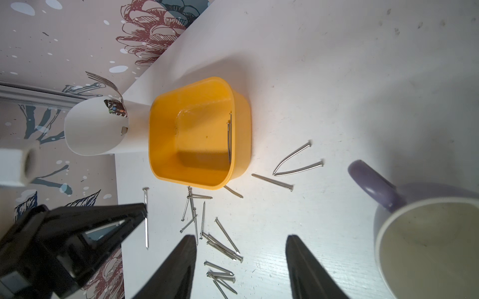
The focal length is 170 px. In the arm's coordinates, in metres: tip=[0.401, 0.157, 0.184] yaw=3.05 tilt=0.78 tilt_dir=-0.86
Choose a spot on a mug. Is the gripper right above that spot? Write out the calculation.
Mug: pixel (426, 218)
Where the gripper would land: (313, 192)
Error right in the picture ≈ 0.107 m
Error up in the picture ≈ -0.011 m
Picture right, in the arm's axes = (cos(yaw), sin(yaw)) = (cos(3.05), sin(3.05)) = (-0.996, 0.091)
Picture up, in the arm's axes = (-sin(yaw), cos(yaw)) = (-0.091, -0.996)
Move = error right · picture right + error up · picture up = 0.107 · (-0.996, 0.091) + (-0.011) · (-0.091, -0.996) = (-0.106, 0.021) m
Target = tip + move = (0.401, 0.157) + (-0.106, 0.021) = (0.295, 0.178) m
Length of the move = √((-0.106)² + 0.021²) = 0.108 m
Lined up (within 0.02 m)? 0.108 ≥ 0.02, so no
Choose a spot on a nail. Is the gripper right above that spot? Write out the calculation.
Nail: pixel (275, 182)
Where the gripper would land: (313, 192)
Error right in the picture ≈ -0.057 m
Error up in the picture ≈ 0.008 m
Picture right, in the arm's axes = (cos(yaw), sin(yaw)) = (cos(3.05), sin(3.05)) = (-0.996, 0.091)
Picture up, in the arm's axes = (-sin(yaw), cos(yaw)) = (-0.091, -0.996)
Move = error right · picture right + error up · picture up = -0.057 · (-0.996, 0.091) + 0.008 · (-0.091, -0.996) = (0.056, -0.013) m
Target = tip + move = (0.401, 0.157) + (0.056, -0.013) = (0.457, 0.144) m
Length of the move = √(0.056² + (-0.013)²) = 0.057 m
Lined up (within 0.02 m)? 0.057 ≥ 0.02, so no
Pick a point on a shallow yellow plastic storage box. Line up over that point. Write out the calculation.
Shallow yellow plastic storage box: pixel (190, 112)
Where the gripper would land: (313, 192)
Error right in the picture ≈ -0.261 m
Error up in the picture ≈ 0.139 m
Picture right, in the arm's axes = (cos(yaw), sin(yaw)) = (cos(3.05), sin(3.05)) = (-0.996, 0.091)
Picture up, in the arm's axes = (-sin(yaw), cos(yaw)) = (-0.091, -0.996)
Move = error right · picture right + error up · picture up = -0.261 · (-0.996, 0.091) + 0.139 · (-0.091, -0.996) = (0.247, -0.162) m
Target = tip + move = (0.401, 0.157) + (0.247, -0.162) = (0.648, -0.005) m
Length of the move = √(0.247² + (-0.162)²) = 0.295 m
Lined up already (within 0.02 m)? 0.295 ≥ 0.02, so no
